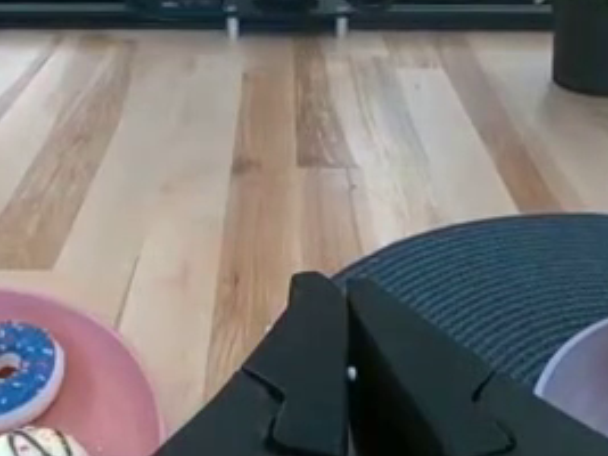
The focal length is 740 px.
Query: ok so the point at x=522, y=30 and the point at x=606, y=238, which one is further away from the camera in this shot
Options: the point at x=606, y=238 | the point at x=522, y=30
Result: the point at x=522, y=30
Query: Measure the point at x=155, y=245 to the point at x=606, y=238, straight line.
Options: 24.7 cm | 72.0 cm | 42.2 cm | 14.5 cm
Result: 24.7 cm
Query: Along the camera's viewing axis, how much farther is the point at x=89, y=413 than the point at x=467, y=441?
Options: 4.7 cm | 48.9 cm | 22.5 cm | 10.3 cm
Result: 22.5 cm
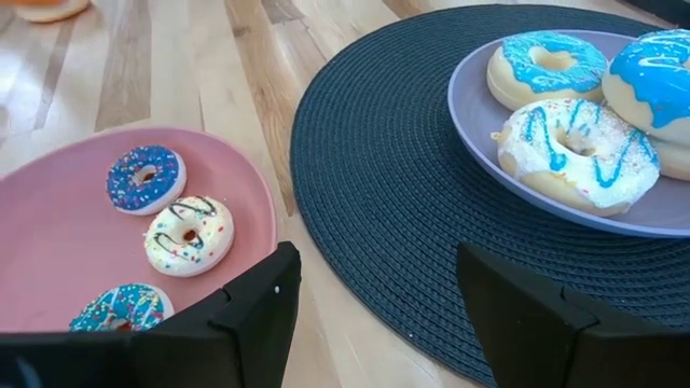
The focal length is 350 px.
Query: ok so the point at x=334, y=25 and the point at x=478, y=329, which one is further away from the camera in this shot
Options: the point at x=478, y=329 | the point at x=334, y=25
Result: the point at x=334, y=25
Query: Measure the point at x=334, y=25 to the point at x=248, y=314, straight line.
Options: 77.3 cm | 36.9 cm | 17.6 cm | 8.4 cm
Result: 36.9 cm
Query: Along the camera's viewing axis, how much farther is the point at x=329, y=94 than the point at x=90, y=247?
Options: 8.6 cm | 4.2 cm
Result: 8.6 cm
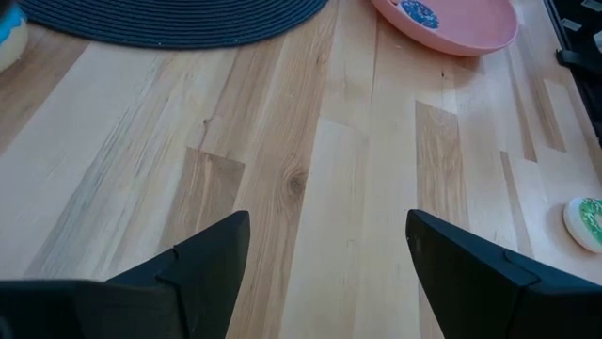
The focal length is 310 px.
Query: ok so the point at x=460, y=186 and the point at x=68, y=130, which one is further away from the camera in this shot
Options: the point at x=460, y=186 | the point at x=68, y=130
Result: the point at x=460, y=186
Query: Measure the point at x=460, y=186 to the point at x=68, y=130, straight line.
Options: 30.0 cm | 87.0 cm | 17.6 cm | 51.1 cm
Result: 30.0 cm
